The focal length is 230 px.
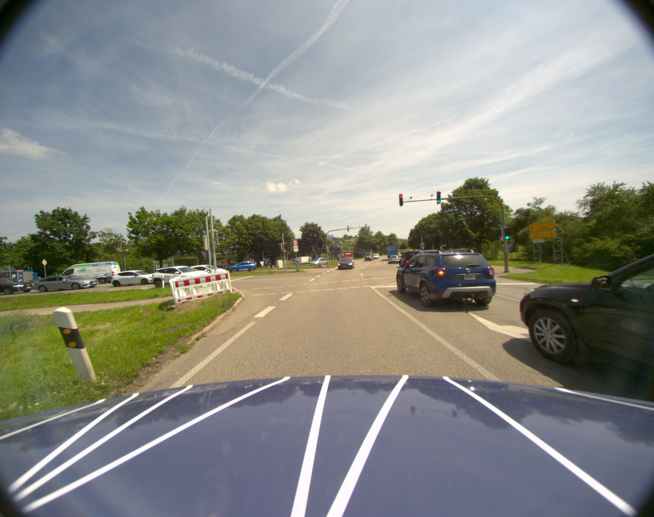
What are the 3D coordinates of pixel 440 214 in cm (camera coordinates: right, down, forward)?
(2159, -894, 4401)

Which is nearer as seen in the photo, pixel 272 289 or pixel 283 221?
pixel 272 289

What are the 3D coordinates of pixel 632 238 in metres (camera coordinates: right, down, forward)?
(19.98, -1.46, 15.09)

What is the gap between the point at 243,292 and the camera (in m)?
12.9

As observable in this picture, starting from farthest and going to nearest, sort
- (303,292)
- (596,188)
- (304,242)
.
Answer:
1. (304,242)
2. (596,188)
3. (303,292)

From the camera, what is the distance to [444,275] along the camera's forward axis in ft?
20.0

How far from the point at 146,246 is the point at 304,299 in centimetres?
3997

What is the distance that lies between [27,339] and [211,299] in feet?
17.2

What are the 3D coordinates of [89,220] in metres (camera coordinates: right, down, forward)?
(-38.08, -6.54, 36.65)

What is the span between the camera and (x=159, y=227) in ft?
139

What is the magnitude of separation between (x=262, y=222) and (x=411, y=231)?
3388cm

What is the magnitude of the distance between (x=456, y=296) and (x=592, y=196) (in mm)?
24162

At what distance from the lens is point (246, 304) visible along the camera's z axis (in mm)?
8914

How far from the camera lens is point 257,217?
48.5 meters

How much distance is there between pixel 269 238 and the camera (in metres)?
47.4

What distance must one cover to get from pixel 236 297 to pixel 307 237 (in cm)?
5573

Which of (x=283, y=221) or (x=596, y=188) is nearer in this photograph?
(x=596, y=188)

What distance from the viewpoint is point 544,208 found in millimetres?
28558

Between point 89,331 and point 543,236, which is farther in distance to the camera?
point 543,236

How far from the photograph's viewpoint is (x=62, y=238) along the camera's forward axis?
33329 mm

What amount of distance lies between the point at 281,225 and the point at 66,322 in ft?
144

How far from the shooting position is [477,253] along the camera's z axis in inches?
1755

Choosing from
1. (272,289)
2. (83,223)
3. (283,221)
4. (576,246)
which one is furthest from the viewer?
(283,221)
